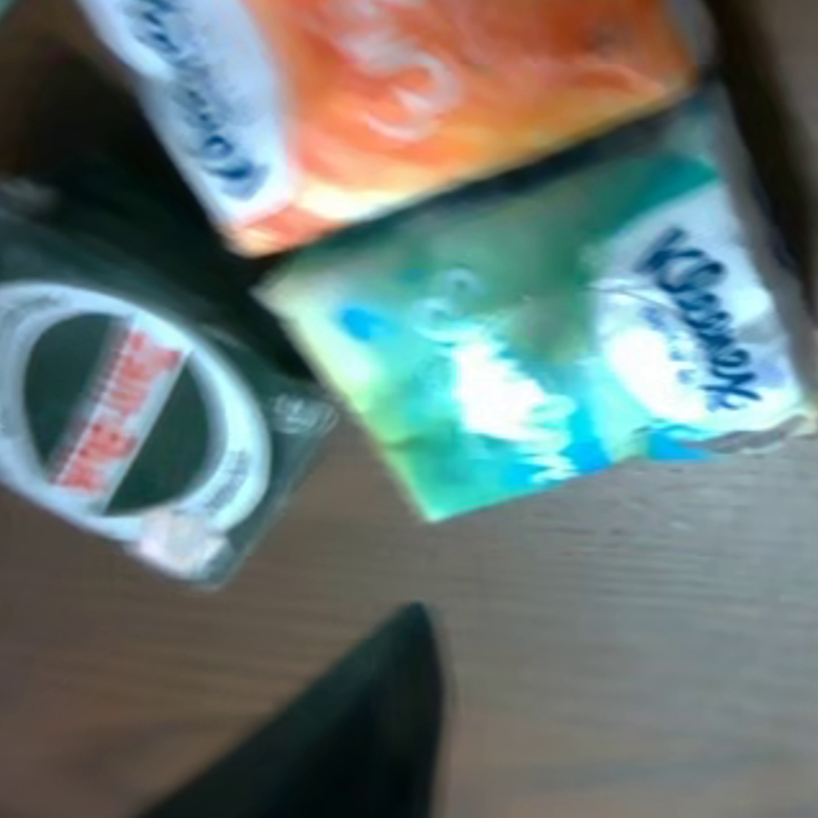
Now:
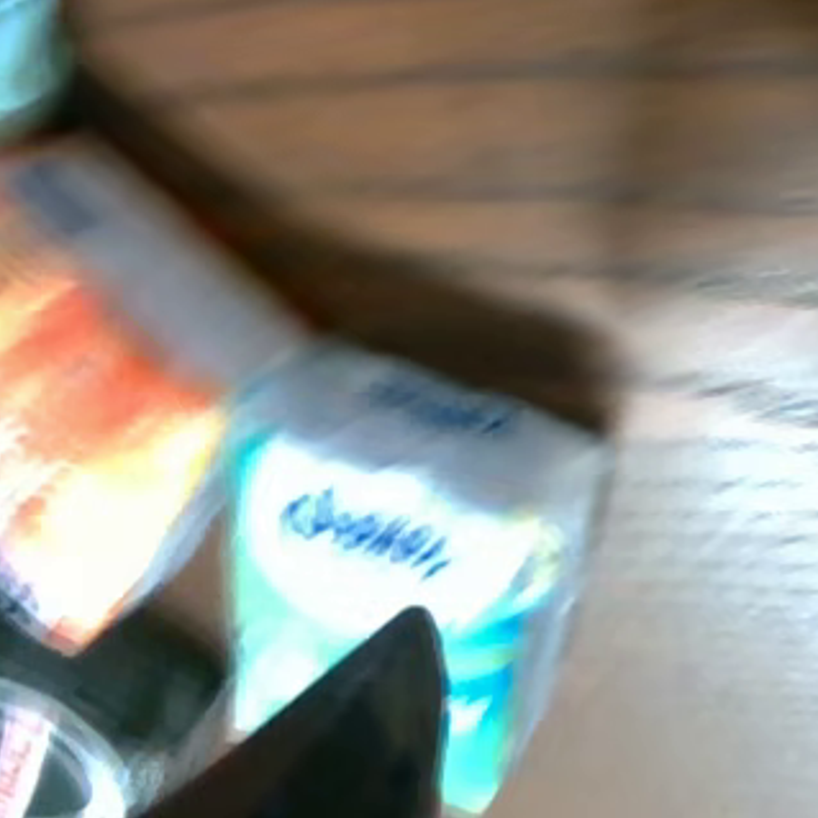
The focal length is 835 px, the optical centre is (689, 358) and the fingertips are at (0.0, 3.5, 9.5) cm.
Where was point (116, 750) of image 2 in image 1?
[255, 387]
